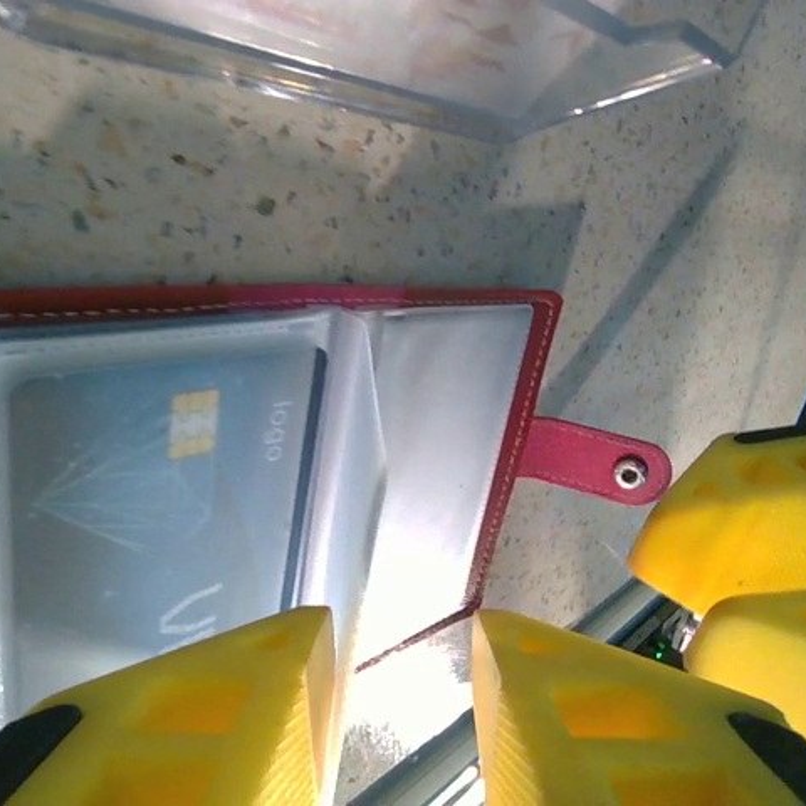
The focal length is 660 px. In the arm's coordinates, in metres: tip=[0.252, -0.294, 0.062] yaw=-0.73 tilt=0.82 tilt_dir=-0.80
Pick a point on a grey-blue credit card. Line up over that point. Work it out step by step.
Grey-blue credit card: at (141, 502)
Going straight down, the gripper lands at: (246, 522)
Gap right in the picture ≈ -0.018 m
Gap up in the picture ≈ 0.014 m
Picture right, in the arm's axes = (cos(yaw), sin(yaw)) = (cos(-0.73), sin(-0.73)) = (0.745, -0.667)
Picture up, in the arm's axes = (-sin(yaw), cos(yaw)) = (0.667, 0.745)
Move = gap right · picture right + gap up · picture up = -0.018 · (0.745, -0.667) + 0.014 · (0.667, 0.745) = (-0.004, 0.022) m
Goal = tip + move = (0.252, -0.294) + (-0.004, 0.022) = (0.248, -0.272) m
Length of the move = √((-0.004)² + 0.022²) = 0.022 m
Lined up before moving (within 0.02 m)? 0.022 ≥ 0.02, so no
